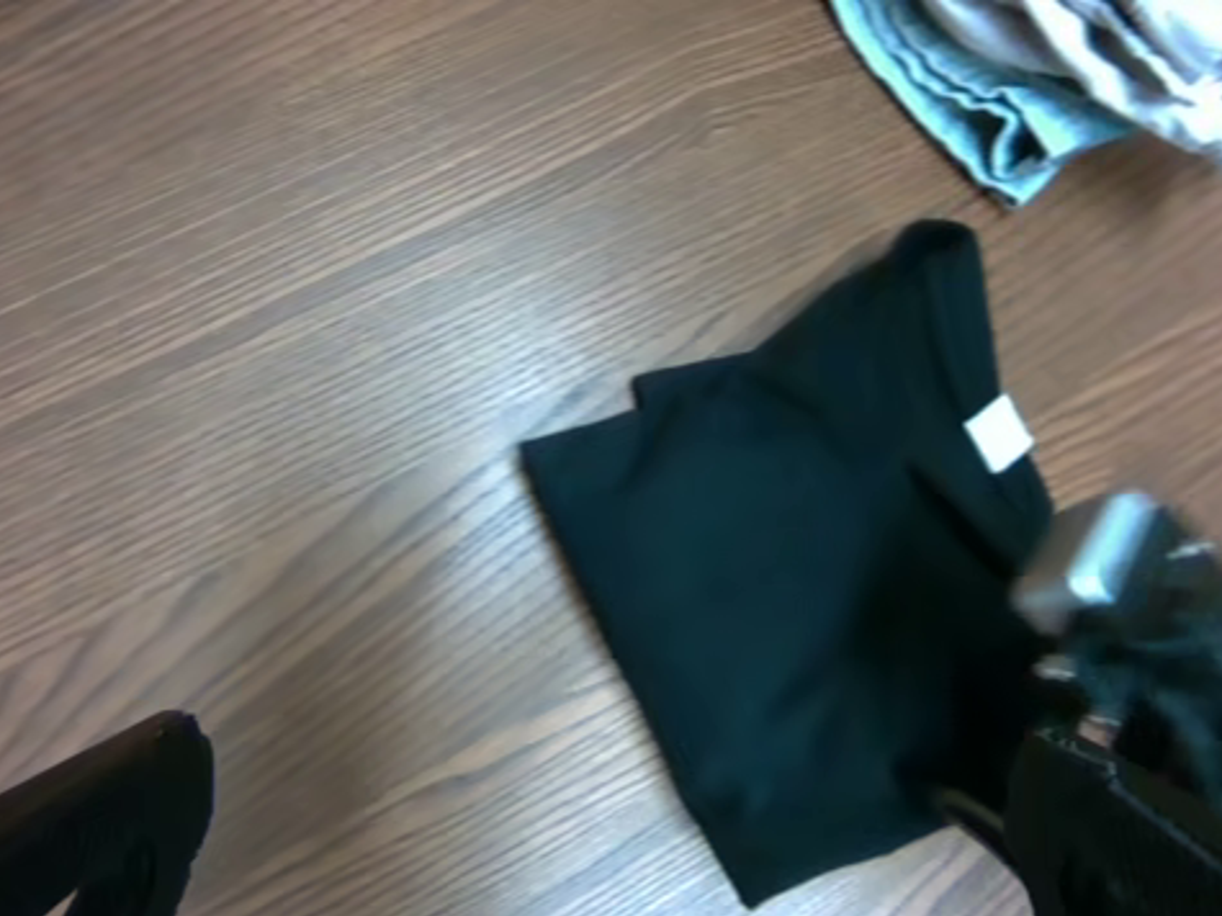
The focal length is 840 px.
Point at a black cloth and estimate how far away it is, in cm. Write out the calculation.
Pixel: (798, 539)
Opposite edges: (627, 674), (1037, 476)
Apparent size = √((1037 − 627)² + (674 − 476)²) = 455 px
Real size ≈ 20.7 cm
Distance = focal length × real size ÷ apparent size = 840 × 20.7 ÷ 455 = 38.2 cm
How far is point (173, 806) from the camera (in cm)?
8.8
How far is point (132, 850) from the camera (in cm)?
8.1
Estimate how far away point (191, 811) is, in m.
0.092
